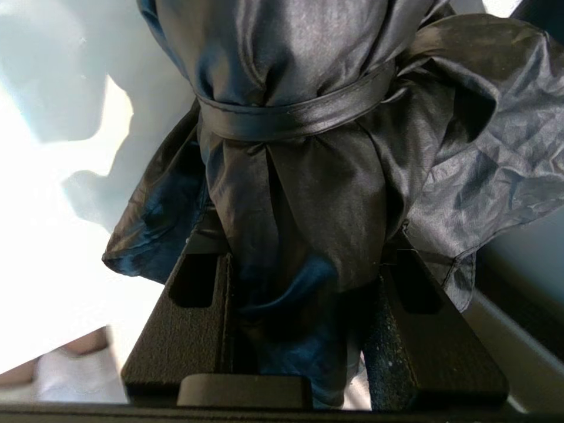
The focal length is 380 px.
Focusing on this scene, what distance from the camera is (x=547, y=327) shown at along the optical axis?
413 mm

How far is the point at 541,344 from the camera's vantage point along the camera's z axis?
1.373 ft

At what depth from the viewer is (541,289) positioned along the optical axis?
0.412m

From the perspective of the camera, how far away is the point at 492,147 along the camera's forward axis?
0.415ft

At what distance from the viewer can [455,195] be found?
0.452 ft

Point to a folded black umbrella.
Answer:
(291, 177)

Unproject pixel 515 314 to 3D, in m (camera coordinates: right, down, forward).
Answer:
(0.262, 0.116, 0.440)

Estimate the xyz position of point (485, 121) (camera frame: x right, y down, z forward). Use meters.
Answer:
(0.060, -0.027, 0.115)

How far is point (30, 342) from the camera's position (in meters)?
0.312

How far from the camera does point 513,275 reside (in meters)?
0.435

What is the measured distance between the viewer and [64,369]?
0.782 m
